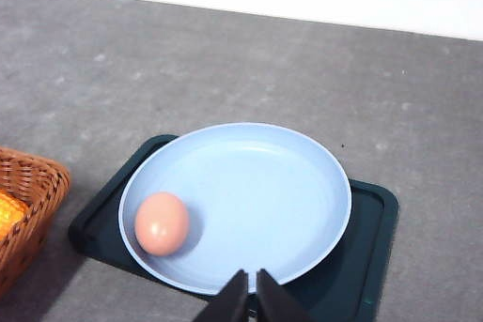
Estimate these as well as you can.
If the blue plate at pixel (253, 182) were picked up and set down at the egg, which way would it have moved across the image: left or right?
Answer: Left
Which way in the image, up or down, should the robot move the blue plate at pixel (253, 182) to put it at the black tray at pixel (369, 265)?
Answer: Down
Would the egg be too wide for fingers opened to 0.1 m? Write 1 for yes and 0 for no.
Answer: 0
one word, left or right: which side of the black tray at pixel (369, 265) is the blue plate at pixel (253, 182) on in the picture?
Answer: Left
